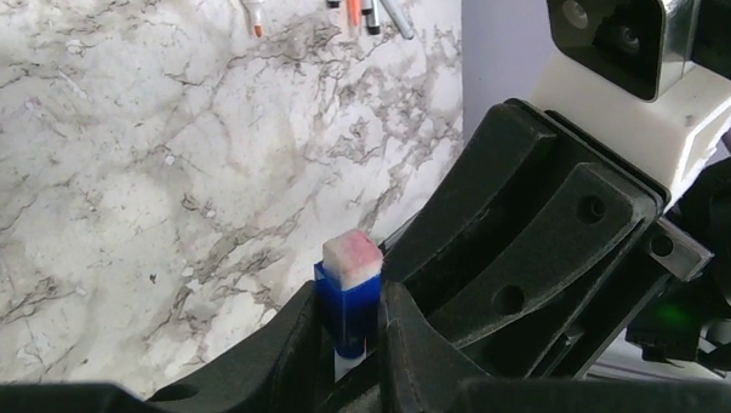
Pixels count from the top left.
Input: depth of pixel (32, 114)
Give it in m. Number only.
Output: 0.227
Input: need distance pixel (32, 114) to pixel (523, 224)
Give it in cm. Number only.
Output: 20.7
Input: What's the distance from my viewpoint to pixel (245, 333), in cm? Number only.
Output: 36.5
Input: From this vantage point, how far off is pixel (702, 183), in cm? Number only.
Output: 19.9
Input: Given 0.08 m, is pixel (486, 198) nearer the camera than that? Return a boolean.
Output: false
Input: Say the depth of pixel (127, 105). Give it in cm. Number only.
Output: 26.7
